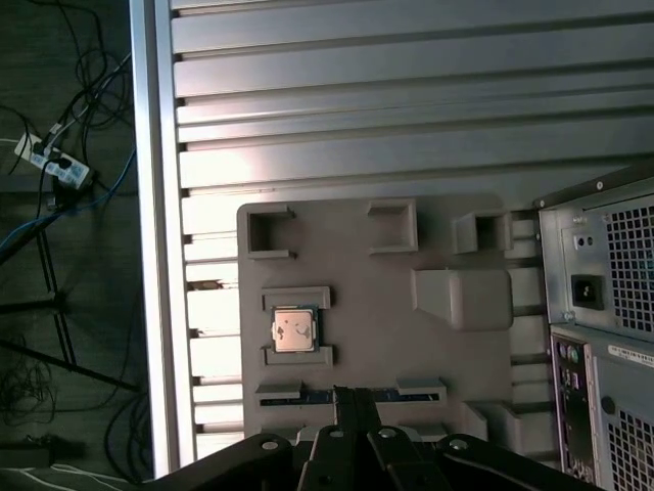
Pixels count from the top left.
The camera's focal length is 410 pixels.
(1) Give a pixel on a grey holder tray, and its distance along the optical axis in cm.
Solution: (429, 226), 33.1 cm
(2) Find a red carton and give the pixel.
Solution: not visible
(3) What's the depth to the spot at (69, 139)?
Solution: roughly 120.6 cm
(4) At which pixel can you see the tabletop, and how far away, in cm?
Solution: (358, 102), 34.3 cm
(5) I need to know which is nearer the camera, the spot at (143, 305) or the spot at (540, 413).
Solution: the spot at (540, 413)
